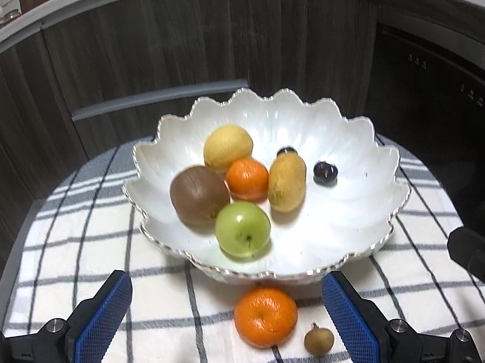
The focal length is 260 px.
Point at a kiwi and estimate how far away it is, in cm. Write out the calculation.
Location: (198, 193)
Opposite edges: (174, 208), (224, 183)
Size in pixels = sqrt((224 - 174)^2 + (208 - 183)^2) = 56 px
Actual size: about 5.3 cm
Depth = focal length * actual size / size in pixels = 260 * 5.3 / 56 = 24.6 cm
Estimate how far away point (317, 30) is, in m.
0.59
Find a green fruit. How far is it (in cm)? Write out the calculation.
Location: (242, 225)
Opposite edges: (221, 209), (261, 249)
Size in pixels = sqrt((261 - 221)^2 + (249 - 209)^2) = 57 px
Actual size: about 4.8 cm
Depth = focal length * actual size / size in pixels = 260 * 4.8 / 57 = 21.9 cm
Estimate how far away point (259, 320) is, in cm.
16.5
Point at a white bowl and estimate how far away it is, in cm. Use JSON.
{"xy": [344, 221], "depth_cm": 24.6}
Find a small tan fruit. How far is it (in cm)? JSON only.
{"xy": [286, 189], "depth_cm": 22.8}
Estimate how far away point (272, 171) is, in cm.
24.5
